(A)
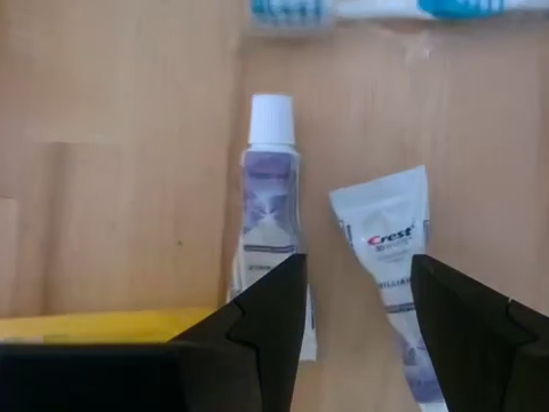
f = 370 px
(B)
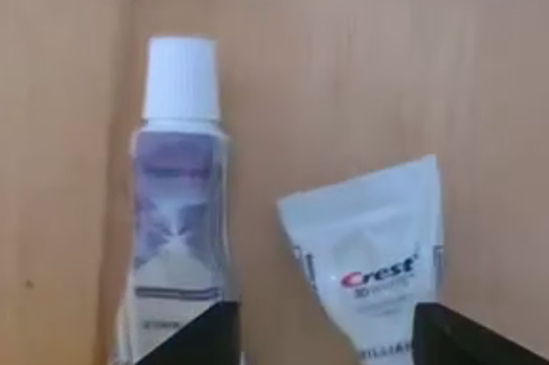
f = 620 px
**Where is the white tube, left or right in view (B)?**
right

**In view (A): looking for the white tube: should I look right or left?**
right

